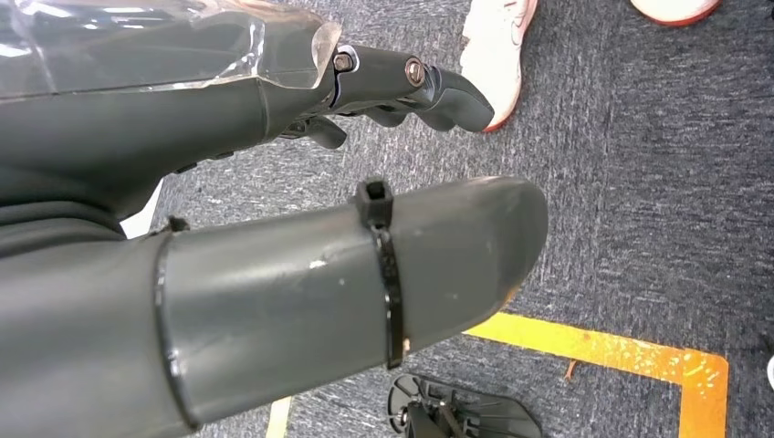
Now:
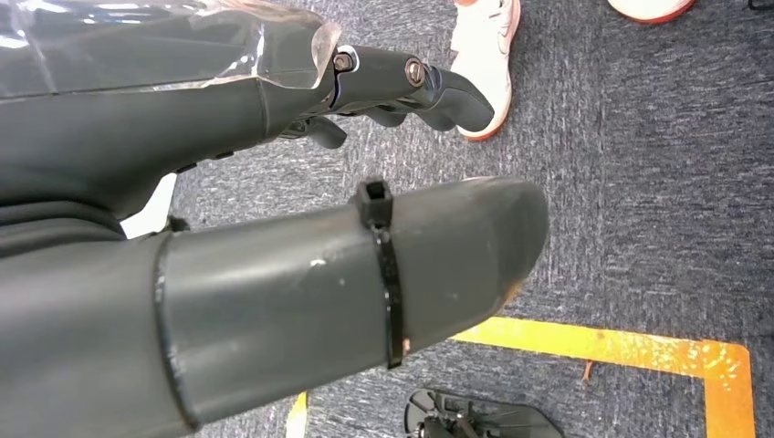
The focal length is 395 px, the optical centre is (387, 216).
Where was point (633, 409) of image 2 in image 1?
[611, 409]
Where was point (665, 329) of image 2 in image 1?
[650, 335]
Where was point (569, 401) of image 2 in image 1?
[549, 397]
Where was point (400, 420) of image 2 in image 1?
[383, 402]
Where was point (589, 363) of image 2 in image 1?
[572, 362]
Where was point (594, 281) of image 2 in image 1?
[586, 283]
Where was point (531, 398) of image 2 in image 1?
[513, 391]
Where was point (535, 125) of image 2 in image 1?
[541, 121]
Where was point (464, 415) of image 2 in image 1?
[446, 403]
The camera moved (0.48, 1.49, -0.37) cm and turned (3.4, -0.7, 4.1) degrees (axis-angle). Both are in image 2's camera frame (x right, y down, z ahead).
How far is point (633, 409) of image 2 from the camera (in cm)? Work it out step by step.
In image 1: (611, 409)
Lens distortion: small
Without the rotation = (611, 409) rotated by (-3.4, 0.7, -4.1) degrees = (639, 423)
Shift in y = 423 - 409 = 14 px
Pixels from centre = 423 - 216 = 207 px
Depth = (focal length * move down - pixels from centre * move ahead) / shift = (395 * 1.49 - 207 * (-0.37)) / 14 = (588.55 - (-76.59)) / 14 = 665.14 / 14 = 47.5 cm
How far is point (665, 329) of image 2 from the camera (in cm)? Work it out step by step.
In image 1: (650, 335)
Lens distortion: small
Without the rotation = (650, 335) rotated by (-3.4, 0.7, -4.1) degrees = (671, 342)
Shift in y = 342 - 329 = 13 px
Pixels from centre = 342 - 216 = 126 px
Depth = (focal length * move down - pixels from centre * move ahead) / shift = (395 * 1.49 - 126 * (-0.37)) / 13 = (588.55 - (-46.62)) / 13 = 635.17 / 13 = 48.9 cm
